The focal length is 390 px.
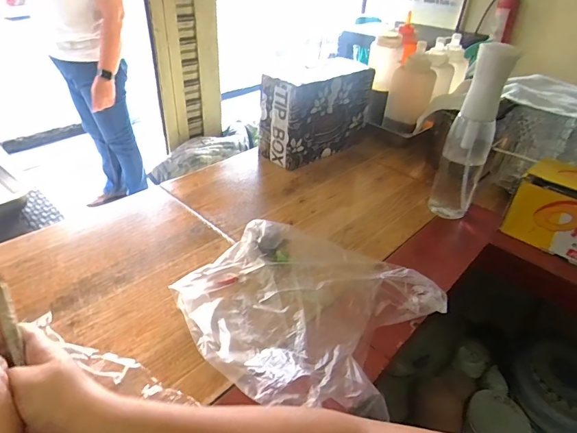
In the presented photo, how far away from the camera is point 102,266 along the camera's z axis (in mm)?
536

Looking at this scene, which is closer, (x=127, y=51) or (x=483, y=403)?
(x=483, y=403)

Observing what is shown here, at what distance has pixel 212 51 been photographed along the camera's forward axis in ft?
5.278

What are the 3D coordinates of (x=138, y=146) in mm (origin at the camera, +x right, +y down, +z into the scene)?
(-804, -373, 2082)

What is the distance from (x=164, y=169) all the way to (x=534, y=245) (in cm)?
120.6

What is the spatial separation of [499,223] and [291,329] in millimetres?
436

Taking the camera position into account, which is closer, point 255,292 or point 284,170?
point 255,292

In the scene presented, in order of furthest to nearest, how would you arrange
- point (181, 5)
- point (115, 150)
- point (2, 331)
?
point (115, 150)
point (181, 5)
point (2, 331)

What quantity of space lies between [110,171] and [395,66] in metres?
1.897

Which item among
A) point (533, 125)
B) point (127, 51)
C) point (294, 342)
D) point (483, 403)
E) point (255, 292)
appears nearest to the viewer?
point (294, 342)

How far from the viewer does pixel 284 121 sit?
75.2cm

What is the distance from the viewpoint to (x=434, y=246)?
0.731 meters

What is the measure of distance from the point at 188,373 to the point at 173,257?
191 mm

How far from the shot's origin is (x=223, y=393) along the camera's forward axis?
0.392 m

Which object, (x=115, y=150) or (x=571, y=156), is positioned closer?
(x=571, y=156)

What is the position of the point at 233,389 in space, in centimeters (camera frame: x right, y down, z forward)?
(-5.6, 17.5, 39.2)

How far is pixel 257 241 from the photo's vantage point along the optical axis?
0.552 meters

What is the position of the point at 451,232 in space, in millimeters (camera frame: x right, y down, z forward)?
(292, 29, 694)

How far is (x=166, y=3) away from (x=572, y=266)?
140.3cm

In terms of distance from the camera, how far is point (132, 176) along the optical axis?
2096 millimetres

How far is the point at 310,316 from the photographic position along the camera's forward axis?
47.9 centimetres

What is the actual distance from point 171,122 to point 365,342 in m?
1.330

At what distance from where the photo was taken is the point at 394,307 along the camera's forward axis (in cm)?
49.7
